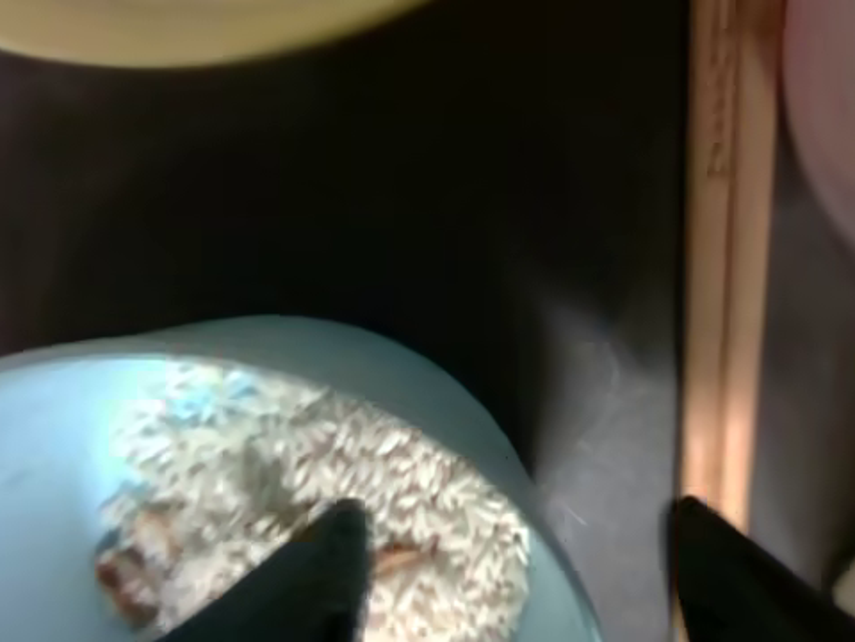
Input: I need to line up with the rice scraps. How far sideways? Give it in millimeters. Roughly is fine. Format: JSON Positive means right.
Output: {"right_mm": -45}
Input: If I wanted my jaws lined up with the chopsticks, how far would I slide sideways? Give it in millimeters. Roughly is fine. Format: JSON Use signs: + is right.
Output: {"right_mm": 42}
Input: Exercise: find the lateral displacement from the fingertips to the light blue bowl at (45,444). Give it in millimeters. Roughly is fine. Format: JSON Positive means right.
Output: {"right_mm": -84}
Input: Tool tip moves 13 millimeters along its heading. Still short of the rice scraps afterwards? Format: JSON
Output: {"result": true}
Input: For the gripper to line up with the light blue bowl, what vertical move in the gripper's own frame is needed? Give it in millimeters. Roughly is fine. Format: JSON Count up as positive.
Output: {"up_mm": 6}
